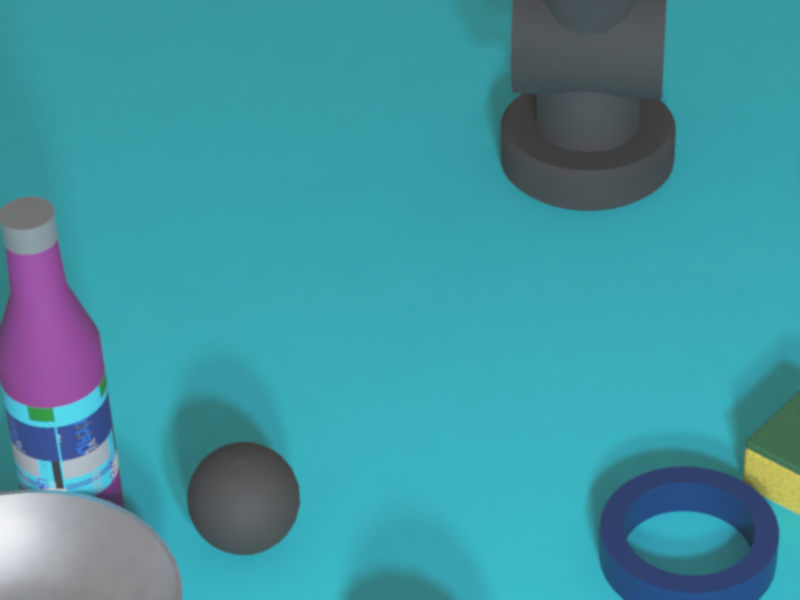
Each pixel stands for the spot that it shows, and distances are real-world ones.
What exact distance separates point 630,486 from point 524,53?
33.6 centimetres

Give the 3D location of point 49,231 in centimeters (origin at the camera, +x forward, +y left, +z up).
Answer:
(129.7, 19.0, 3.7)

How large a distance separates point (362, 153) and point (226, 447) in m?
0.388

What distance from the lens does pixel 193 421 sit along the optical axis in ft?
4.949

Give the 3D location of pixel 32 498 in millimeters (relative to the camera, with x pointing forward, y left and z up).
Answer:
(1390, 214, -116)

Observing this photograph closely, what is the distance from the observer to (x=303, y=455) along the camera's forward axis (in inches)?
58.32

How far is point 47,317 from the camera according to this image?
4.344ft

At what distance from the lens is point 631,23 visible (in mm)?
1587

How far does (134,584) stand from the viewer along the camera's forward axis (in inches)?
53.83

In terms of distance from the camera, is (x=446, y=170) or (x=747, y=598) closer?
(x=747, y=598)

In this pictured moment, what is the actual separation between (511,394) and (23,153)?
0.441 metres

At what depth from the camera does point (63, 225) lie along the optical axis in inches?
65.73

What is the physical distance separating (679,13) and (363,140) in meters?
0.291

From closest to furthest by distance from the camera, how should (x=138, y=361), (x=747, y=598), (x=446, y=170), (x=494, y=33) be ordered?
(x=747, y=598)
(x=138, y=361)
(x=446, y=170)
(x=494, y=33)

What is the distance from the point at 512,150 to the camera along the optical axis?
1668 mm

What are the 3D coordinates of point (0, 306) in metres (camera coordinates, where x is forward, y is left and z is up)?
(1.603, 0.268, -0.004)

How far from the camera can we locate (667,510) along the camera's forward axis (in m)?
1.432

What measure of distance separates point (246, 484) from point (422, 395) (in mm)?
185

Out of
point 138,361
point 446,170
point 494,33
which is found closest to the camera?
point 138,361

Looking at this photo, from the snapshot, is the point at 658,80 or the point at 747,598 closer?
the point at 747,598

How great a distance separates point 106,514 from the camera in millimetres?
1381

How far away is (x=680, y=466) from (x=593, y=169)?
288 millimetres

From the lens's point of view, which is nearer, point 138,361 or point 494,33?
point 138,361
